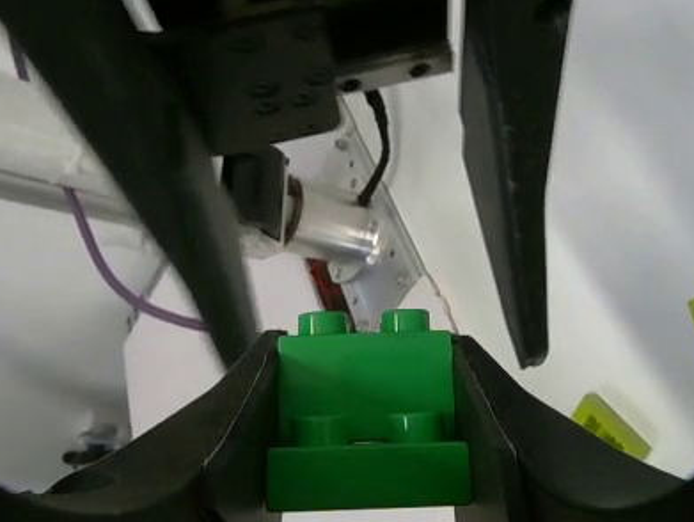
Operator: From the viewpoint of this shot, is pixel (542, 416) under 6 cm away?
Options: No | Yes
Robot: No
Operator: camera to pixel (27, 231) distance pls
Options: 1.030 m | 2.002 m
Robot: 1.030 m
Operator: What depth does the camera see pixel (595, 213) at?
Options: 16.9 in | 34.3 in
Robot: 16.9 in
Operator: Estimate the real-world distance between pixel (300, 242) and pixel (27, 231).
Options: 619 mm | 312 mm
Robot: 619 mm
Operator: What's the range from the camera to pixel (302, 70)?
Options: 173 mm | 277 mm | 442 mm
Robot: 173 mm
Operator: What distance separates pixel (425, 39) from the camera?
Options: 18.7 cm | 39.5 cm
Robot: 18.7 cm
